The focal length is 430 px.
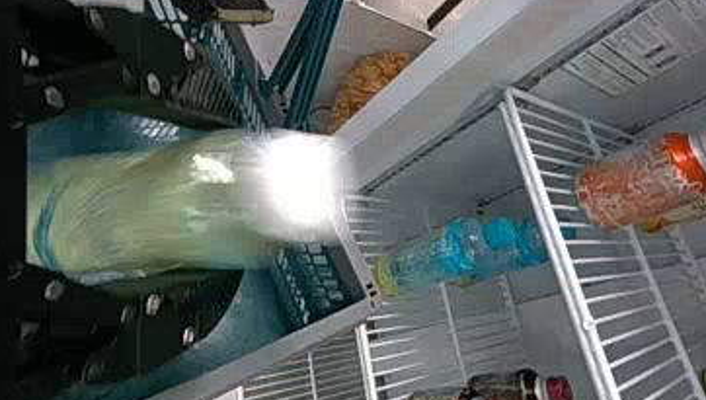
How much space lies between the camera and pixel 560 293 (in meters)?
0.674

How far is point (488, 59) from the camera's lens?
375 millimetres

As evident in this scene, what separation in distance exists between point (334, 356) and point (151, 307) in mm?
976

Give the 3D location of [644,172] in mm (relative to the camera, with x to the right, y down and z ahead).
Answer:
(249, -23, 343)

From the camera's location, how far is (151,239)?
14.5 cm

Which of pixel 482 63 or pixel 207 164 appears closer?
pixel 207 164

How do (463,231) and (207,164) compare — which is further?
(463,231)

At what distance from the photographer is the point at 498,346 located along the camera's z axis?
713 mm

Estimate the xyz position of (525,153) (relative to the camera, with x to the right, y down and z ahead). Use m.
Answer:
(0.156, -0.042, 0.371)

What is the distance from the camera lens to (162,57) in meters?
0.138

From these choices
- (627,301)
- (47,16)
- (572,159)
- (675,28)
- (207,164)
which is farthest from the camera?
(627,301)

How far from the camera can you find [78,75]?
11.0cm

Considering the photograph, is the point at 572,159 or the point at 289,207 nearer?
the point at 289,207

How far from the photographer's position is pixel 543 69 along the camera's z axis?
40.0 cm

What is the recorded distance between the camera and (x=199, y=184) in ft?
0.458

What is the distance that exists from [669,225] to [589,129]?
5.43 inches

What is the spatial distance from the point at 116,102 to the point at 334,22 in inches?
5.65

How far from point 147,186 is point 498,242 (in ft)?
1.245

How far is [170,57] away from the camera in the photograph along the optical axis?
0.142m

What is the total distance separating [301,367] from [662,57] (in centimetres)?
89.6

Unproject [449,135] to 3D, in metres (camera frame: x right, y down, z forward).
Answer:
(0.117, -0.078, 0.503)

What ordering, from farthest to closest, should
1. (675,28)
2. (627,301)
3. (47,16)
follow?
(627,301)
(675,28)
(47,16)

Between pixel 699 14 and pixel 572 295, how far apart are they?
0.280 meters
